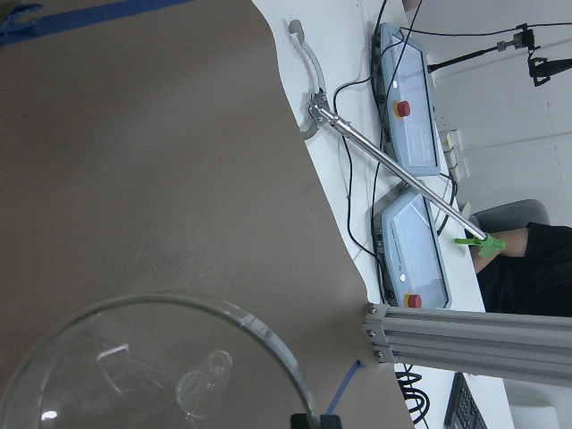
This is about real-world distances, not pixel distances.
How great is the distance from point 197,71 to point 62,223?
0.150 m

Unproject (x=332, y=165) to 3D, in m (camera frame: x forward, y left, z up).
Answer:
(0.644, -0.072, 0.079)

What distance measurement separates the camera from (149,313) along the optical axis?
23.3cm

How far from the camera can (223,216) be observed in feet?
1.034

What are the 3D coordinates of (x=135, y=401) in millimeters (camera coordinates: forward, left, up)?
(216, 79, -96)

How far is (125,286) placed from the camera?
0.244 m

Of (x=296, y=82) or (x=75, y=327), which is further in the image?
(x=296, y=82)

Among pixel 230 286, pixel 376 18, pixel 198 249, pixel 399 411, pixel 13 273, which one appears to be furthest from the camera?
pixel 376 18

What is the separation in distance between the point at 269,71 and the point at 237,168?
106 mm

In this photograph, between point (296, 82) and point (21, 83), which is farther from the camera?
point (296, 82)

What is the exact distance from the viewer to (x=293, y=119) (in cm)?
40.1

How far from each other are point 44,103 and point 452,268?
2.925 ft

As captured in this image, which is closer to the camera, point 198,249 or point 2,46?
point 2,46

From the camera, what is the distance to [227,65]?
33.1cm

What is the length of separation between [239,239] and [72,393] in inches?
6.25

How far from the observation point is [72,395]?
198 millimetres

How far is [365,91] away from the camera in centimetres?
80.1

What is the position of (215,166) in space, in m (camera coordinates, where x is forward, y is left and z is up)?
(0.312, 0.053, 0.038)

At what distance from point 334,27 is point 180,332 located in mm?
637

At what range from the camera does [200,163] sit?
30.0 centimetres

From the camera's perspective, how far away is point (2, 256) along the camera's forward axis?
0.634ft

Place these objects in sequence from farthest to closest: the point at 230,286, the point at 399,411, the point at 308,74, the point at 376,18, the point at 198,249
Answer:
the point at 376,18
the point at 308,74
the point at 399,411
the point at 230,286
the point at 198,249

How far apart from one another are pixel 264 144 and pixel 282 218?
0.068 metres
